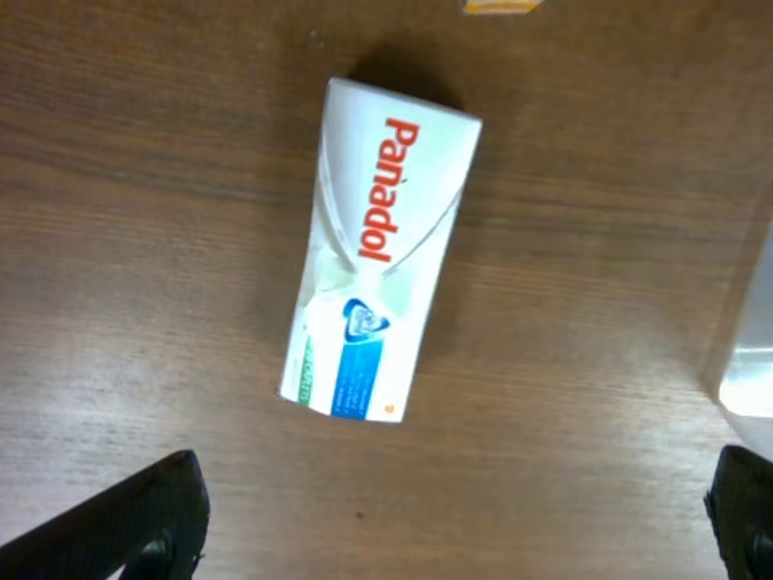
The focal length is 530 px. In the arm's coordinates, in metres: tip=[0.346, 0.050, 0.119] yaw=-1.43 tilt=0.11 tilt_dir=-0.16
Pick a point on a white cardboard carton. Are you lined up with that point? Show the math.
White cardboard carton: pixel (395, 142)
Going straight down, the gripper lands at: (453, 265)
Offset right in the image: about -0.019 m
Offset up in the image: about 0.051 m
Image right, in the arm's axes = (cos(yaw), sin(yaw)) = (cos(-1.43), sin(-1.43)) = (0.140, -0.990)
Image up, in the arm's axes = (-sin(yaw), cos(yaw)) = (0.990, 0.140)
Move = offset right * image right + offset up * image up = -0.019 * (0.140, -0.990) + 0.051 * (0.990, 0.140) = (0.048, 0.026) m
Goal = tip + move = (0.346, 0.050) + (0.048, 0.026) = (0.394, 0.076) m
Distance to move = sqrt(0.048^2 + 0.026^2) = 0.055 m
Lined up (within 0.02 m)? 0.055 >= 0.02, so no
